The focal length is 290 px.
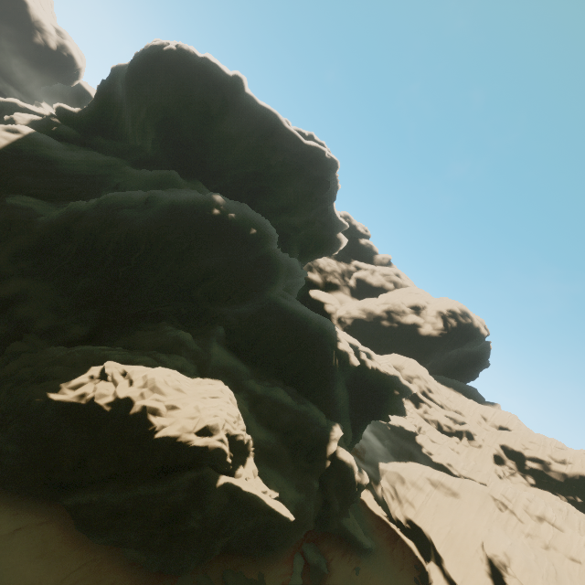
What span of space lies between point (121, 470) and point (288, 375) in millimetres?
20721

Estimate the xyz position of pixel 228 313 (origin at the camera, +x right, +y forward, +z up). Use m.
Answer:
(-7.42, 34.16, -2.40)

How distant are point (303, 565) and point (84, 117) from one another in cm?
6580

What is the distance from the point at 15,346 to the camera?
853 inches

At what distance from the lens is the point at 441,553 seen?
1359 inches

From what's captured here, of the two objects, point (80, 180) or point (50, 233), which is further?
point (80, 180)

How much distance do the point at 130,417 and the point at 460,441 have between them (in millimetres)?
60347

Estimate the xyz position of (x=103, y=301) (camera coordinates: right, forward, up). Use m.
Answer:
(-17.40, 26.97, -0.80)

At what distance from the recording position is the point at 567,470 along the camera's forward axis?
159ft

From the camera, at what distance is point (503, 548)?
104ft

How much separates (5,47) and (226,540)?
122364mm

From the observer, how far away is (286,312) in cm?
3588

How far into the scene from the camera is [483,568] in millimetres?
32312

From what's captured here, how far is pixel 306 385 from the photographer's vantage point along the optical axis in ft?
114

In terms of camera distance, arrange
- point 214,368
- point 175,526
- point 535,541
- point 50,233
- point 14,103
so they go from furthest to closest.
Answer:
1. point 14,103
2. point 535,541
3. point 50,233
4. point 214,368
5. point 175,526

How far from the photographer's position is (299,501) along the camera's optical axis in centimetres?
2222

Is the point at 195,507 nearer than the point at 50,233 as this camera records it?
Yes

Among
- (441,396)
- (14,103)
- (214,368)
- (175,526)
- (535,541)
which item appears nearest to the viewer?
(175,526)

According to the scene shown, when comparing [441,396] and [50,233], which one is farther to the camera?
[441,396]

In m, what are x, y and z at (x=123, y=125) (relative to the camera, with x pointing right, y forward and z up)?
(-27.28, 47.31, 26.98)

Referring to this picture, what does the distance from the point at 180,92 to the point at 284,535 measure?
53697mm

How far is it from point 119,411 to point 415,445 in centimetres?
5427

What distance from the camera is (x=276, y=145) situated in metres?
46.0
